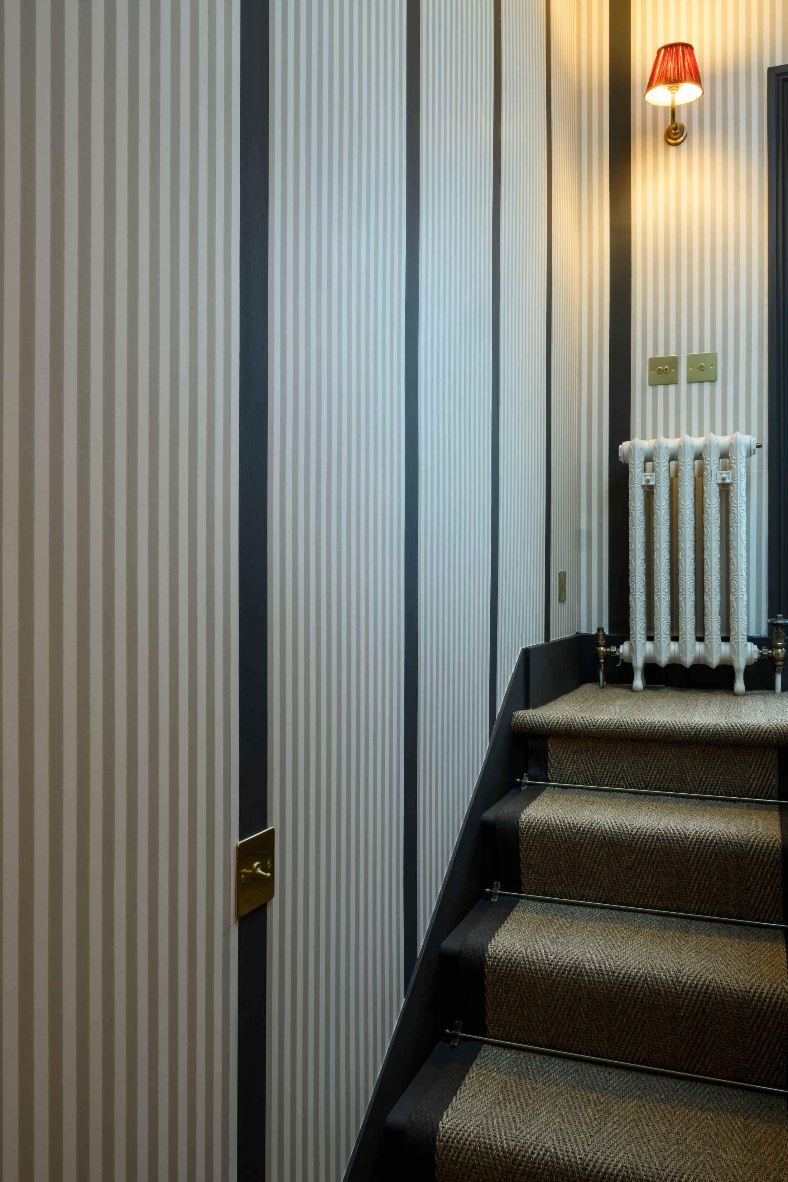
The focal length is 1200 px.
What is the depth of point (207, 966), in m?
1.69
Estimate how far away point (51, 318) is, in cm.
149.2
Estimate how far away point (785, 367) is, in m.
3.38
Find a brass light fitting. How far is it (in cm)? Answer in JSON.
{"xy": [673, 84], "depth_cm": 335.4}
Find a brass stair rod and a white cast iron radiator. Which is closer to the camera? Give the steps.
Brass stair rod: at (651, 792), depth ~ 269.5 cm
White cast iron radiator: at (686, 552), depth ~ 324.7 cm
Compare the depths: 269.5 < 324.7
Closer: brass stair rod
